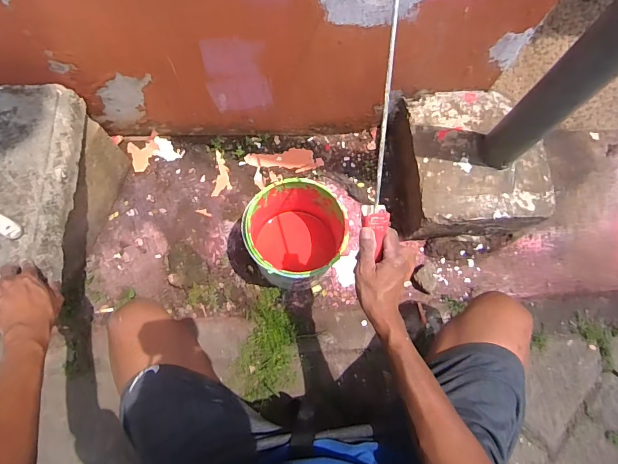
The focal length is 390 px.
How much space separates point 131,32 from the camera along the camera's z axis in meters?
0.630

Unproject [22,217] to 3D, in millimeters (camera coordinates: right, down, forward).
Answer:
(-457, -23, 605)

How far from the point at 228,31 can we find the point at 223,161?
0.349m

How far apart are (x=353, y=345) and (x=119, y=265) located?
538mm

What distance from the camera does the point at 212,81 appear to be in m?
0.745

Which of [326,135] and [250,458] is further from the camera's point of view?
[326,135]

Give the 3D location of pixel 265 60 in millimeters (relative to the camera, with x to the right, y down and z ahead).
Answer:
(-80, -310, 702)

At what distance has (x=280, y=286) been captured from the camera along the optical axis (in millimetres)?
827

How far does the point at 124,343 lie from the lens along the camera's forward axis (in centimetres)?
56.9

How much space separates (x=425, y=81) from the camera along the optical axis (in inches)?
31.19

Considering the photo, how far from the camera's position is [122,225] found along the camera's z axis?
877 mm

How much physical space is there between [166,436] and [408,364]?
0.334m

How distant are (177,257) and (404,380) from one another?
0.542 metres

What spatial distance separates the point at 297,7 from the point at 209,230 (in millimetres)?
492

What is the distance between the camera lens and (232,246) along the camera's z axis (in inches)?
34.63

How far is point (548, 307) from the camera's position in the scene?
857 mm

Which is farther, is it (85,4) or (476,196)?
(476,196)

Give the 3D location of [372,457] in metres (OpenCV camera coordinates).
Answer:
(0.086, 0.307, 0.535)

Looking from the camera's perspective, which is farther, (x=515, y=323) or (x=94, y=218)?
(x=94, y=218)

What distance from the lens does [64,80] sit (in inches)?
28.04

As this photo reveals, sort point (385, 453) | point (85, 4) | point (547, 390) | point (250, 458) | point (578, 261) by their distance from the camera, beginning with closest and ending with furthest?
1. point (250, 458)
2. point (85, 4)
3. point (385, 453)
4. point (547, 390)
5. point (578, 261)

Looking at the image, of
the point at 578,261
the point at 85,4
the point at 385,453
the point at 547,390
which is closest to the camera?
the point at 85,4

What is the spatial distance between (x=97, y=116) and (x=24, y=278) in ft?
1.491
